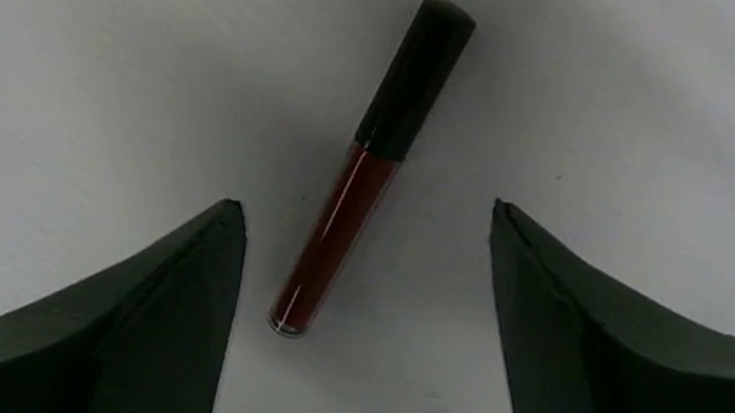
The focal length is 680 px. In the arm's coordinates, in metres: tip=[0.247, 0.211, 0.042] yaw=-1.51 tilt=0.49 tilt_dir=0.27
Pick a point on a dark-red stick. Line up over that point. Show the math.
Dark-red stick: pixel (373, 166)
Spot straight below the gripper: (380, 172)
Gap right in the picture ≈ -0.002 m
Gap up in the picture ≈ 0.001 m
Picture right, in the arm's axes = (cos(yaw), sin(yaw)) = (cos(-1.51), sin(-1.51)) = (0.061, -0.998)
Picture up, in the arm's axes = (-sin(yaw), cos(yaw)) = (0.998, 0.061)
Move = gap right × picture right + gap up × picture up = -0.002 × (0.061, -0.998) + 0.001 × (0.998, 0.061) = (0.001, 0.002) m
Goal = tip + move = (0.247, 0.211) + (0.001, 0.002) = (0.248, 0.213) m
Length of the move = √(0.001² + 0.002²) = 0.002 m
Already lined up (within 0.02 m)? 0.002 < 0.02, so yes
